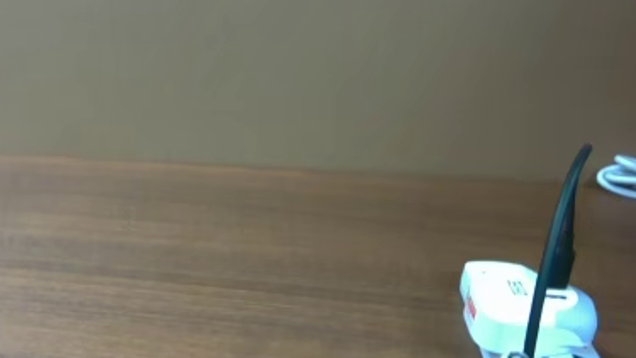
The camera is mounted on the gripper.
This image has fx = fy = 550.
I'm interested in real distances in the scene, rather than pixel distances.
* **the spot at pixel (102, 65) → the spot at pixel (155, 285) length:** 29.4 cm
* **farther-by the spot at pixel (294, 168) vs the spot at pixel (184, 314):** 24.9 cm
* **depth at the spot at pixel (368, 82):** 60.6 cm
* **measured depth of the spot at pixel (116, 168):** 61.2 cm
